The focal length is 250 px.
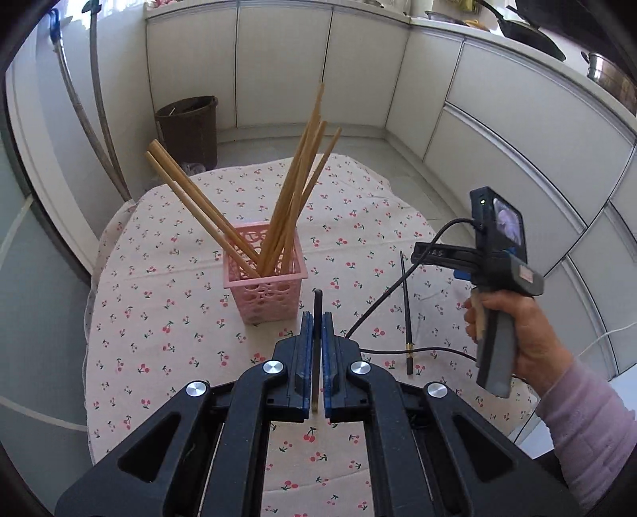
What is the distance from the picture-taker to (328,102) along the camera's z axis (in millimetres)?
1047

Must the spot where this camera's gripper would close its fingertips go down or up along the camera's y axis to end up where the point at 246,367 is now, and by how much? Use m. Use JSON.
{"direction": "down", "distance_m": 0.089}

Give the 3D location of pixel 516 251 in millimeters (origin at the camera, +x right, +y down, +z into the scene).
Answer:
(205, -8, 195)

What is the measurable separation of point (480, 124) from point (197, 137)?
1038 mm

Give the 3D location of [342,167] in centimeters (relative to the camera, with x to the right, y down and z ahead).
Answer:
(5.4, -20.5, 52.0)

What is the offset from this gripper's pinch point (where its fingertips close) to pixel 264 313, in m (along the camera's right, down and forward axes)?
(-0.062, 0.027, 0.141)

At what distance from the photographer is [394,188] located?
98.4cm

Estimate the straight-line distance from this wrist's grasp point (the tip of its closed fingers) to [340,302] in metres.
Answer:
0.195

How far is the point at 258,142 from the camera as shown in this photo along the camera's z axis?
1114mm

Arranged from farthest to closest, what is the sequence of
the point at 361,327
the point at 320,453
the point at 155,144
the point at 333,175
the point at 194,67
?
the point at 194,67
the point at 333,175
the point at 361,327
the point at 320,453
the point at 155,144

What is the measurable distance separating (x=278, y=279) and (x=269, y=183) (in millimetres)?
294

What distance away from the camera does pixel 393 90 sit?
1.040 m

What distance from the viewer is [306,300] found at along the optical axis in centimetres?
31.9

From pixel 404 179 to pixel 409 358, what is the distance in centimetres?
95.1

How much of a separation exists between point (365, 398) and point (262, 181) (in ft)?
1.501

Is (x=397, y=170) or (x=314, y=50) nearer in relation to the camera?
(x=314, y=50)

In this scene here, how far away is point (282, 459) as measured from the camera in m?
0.191

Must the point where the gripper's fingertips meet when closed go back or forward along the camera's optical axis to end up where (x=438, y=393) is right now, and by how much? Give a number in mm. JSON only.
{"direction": "back", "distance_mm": 69}

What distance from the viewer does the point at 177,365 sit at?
23.8 cm

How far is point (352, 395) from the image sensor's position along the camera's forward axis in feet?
0.234

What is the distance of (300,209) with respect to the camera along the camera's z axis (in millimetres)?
243

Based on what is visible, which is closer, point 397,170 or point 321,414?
point 321,414

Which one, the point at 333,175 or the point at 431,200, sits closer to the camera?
the point at 333,175

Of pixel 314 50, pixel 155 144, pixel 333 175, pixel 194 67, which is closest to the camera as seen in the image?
pixel 155 144

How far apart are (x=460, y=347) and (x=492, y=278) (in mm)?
164

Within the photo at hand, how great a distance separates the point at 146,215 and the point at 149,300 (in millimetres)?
199

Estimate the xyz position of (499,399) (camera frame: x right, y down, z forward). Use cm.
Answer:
(26.3, 20.4, 24.0)
